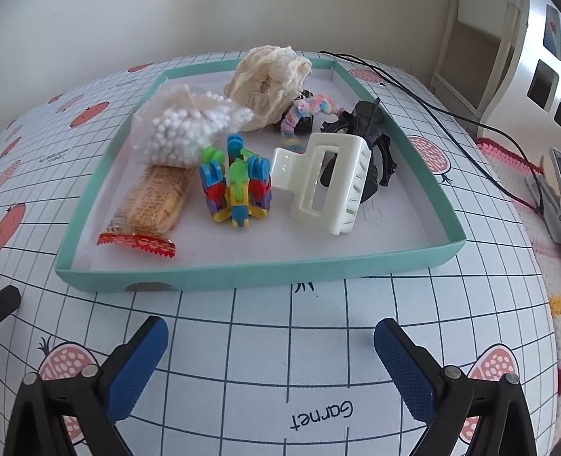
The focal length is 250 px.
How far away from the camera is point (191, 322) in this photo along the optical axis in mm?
114

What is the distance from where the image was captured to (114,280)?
0.104 metres

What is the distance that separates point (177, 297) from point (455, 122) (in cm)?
39.5

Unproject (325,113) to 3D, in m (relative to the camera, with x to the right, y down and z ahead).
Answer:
(0.033, -0.085, 0.168)

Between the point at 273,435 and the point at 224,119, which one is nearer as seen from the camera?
the point at 273,435

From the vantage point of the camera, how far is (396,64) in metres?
0.433

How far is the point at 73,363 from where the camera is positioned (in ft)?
0.297

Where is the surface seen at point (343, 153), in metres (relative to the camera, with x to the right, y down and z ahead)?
(0.031, -0.037, 0.118)

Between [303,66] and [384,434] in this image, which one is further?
[303,66]

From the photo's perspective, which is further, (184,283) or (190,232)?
(190,232)

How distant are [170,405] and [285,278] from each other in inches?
3.40

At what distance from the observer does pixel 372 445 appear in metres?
0.078

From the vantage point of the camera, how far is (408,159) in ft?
0.547

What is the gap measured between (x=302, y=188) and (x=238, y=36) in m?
0.495

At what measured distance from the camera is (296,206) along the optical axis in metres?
0.139

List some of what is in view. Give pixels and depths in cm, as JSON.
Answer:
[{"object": "teal tray", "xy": [264, 274], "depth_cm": 11.1}]

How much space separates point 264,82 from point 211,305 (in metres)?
0.178

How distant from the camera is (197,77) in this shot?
27.7 cm
